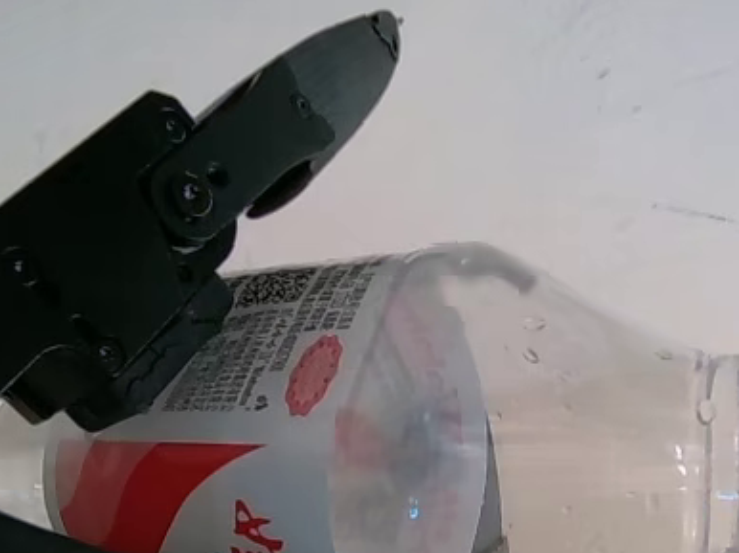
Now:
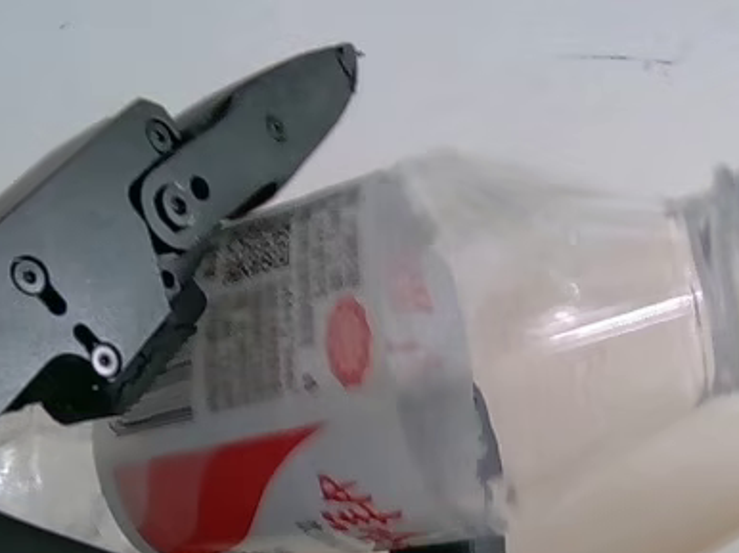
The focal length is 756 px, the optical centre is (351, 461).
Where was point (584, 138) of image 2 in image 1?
[661, 283]
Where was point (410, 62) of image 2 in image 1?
[503, 179]
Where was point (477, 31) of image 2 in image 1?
[580, 165]
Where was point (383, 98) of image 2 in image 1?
[466, 207]
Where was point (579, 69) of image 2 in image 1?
[674, 220]
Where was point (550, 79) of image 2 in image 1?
[641, 222]
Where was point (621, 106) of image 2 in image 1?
[707, 261]
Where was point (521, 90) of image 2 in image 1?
[609, 227]
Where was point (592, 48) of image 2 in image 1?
[693, 203]
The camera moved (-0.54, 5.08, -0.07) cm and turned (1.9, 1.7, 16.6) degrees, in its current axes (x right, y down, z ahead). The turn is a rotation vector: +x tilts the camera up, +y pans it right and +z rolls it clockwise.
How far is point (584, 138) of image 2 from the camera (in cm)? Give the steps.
Same point in image 1: (661, 283)
Lens distortion: small
Corrected for the turn = (661, 283) rotated by (-1.9, -1.7, -16.6) degrees = (574, 235)
Parallax in y = 235 - 138 = 97 px
Pixels from centre = 235 - 461 = -226 px
Depth = (focal length × move down - pixels from centre × move ahead) / parallax = (756 × 5.08 - (-226) × (-0.07)) / 97 = (3840.48 - 15.82) / 97 = 3824.66 / 97 = 39.4 cm
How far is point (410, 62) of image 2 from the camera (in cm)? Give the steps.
Same point in image 1: (503, 179)
Lens distortion: small
Corrected for the turn = (503, 179) rotated by (-1.9, -1.7, -16.6) degrees = (397, 180)
Parallax in y = 180 - 62 = 118 px
Pixels from centre = 180 - 461 = -281 px
Depth = (focal length × move down - pixels from centre × move ahead) / parallax = (756 × 5.08 - (-281) × (-0.07)) / 118 = (3840.48 - 19.67) / 118 = 3820.81 / 118 = 32.4 cm
